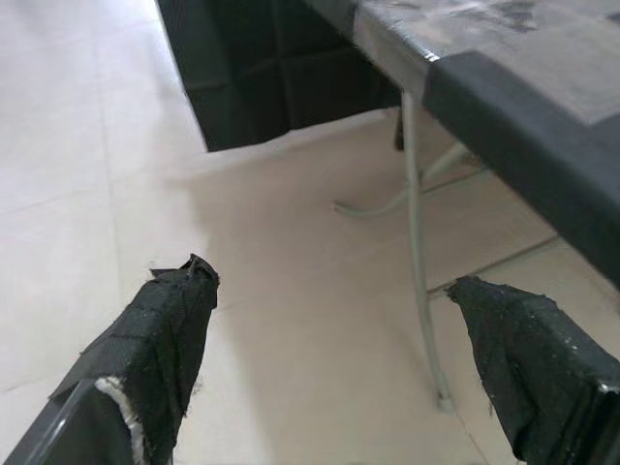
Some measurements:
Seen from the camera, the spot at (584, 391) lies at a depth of 62 millimetres.
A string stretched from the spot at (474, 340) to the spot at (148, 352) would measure 72 millimetres.
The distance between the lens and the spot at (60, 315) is 892 millimetres.
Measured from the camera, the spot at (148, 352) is 65 millimetres away.
